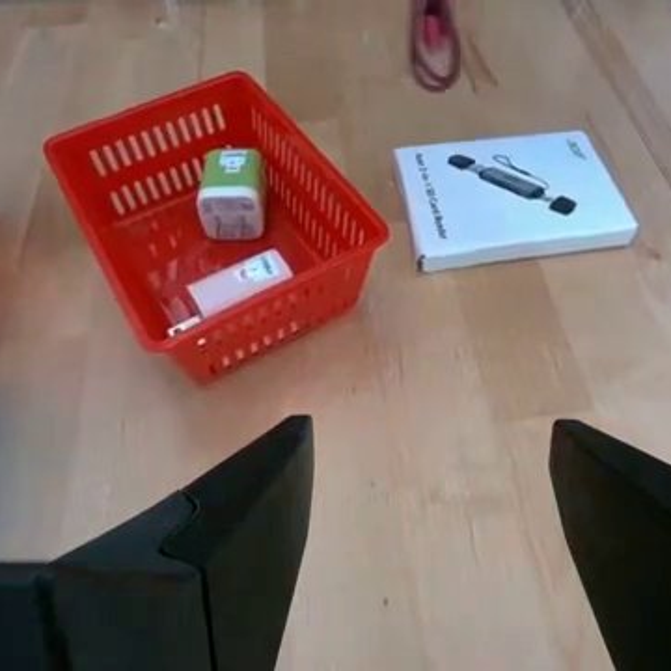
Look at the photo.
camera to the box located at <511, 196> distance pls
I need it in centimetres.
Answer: 33.2 cm.
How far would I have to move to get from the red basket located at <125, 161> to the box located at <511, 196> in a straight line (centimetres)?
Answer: 21.1 cm.
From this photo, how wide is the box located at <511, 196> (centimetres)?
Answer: 11.7 cm.
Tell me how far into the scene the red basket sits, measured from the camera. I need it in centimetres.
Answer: 32.6 cm.
